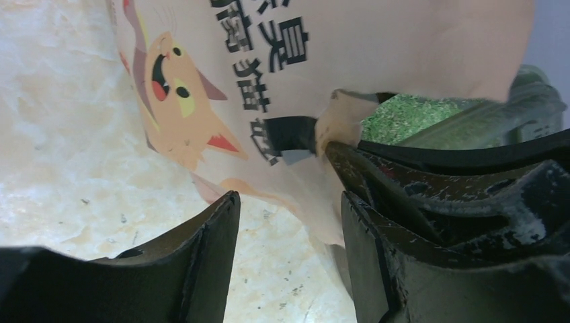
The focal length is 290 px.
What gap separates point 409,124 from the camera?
40.9 cm

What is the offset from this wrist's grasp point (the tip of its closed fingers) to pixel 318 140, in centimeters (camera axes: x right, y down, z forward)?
(1.6, -3.1, 1.7)

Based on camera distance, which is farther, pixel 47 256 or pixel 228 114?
pixel 228 114

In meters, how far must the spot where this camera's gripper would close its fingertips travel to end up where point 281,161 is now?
0.03

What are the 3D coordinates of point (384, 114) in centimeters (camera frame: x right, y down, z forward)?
(12.7, -6.4, 39.3)

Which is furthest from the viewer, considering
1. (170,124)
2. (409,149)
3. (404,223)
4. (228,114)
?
(170,124)

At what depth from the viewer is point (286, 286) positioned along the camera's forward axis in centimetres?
37.8

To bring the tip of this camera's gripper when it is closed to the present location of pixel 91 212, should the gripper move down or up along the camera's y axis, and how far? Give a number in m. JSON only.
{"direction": "down", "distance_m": 0.031}

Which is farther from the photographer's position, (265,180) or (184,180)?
(184,180)

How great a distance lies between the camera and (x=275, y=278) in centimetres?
37.1

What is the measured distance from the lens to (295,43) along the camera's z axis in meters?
0.13

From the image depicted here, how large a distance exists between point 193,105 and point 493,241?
167 mm

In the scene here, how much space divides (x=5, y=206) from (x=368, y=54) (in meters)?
0.33

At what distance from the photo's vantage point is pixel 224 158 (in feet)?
0.64

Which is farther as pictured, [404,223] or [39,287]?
[404,223]

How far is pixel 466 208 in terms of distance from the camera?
82 mm

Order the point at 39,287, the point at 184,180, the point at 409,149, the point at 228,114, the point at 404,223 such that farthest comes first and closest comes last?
the point at 184,180 > the point at 228,114 > the point at 409,149 > the point at 404,223 > the point at 39,287

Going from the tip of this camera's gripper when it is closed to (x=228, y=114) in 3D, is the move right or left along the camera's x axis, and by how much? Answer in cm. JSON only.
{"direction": "left", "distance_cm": 3.7}

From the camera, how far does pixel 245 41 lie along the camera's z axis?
0.471ft

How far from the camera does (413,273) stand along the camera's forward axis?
0.207 feet

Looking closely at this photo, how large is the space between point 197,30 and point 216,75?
0.082ft

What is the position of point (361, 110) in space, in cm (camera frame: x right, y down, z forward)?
(3.6, -2.6, 14.7)

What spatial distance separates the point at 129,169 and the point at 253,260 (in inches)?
6.90

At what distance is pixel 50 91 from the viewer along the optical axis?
262 mm

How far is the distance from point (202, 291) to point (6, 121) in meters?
0.29

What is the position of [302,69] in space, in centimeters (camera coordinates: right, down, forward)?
(0.6, -4.4, 13.9)

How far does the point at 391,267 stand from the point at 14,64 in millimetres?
339
